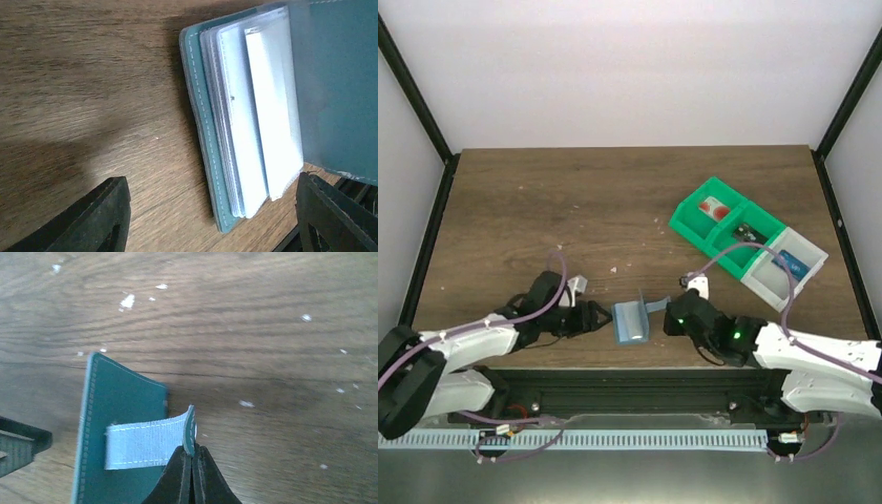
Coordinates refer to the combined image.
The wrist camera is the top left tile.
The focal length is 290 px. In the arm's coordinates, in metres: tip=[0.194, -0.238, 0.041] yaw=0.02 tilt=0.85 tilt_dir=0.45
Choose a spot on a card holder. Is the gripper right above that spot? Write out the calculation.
Card holder: pixel (209, 152)
Going straight down, the gripper lands at: (152, 166)
Offset right in the image ≈ 0.023 m
Offset up in the image ≈ 0.003 m
Image right, in the arm's axes = (cos(yaw), sin(yaw)) = (cos(0.02), sin(0.02)) = (1.000, 0.020)
Image up, in the arm's axes = (-sin(yaw), cos(yaw)) = (-0.020, 1.000)
Move = offset right · image right + offset up · image up = 0.023 · (1.000, 0.020) + 0.003 · (-0.020, 1.000) = (0.023, 0.003) m
Target = tip + move = (0.194, -0.238) + (0.023, 0.003) = (0.217, -0.235) m
Distance to move = √(0.023² + 0.003²) = 0.023 m
Lined up (within 0.02 m)? 0.023 ≥ 0.02, so no
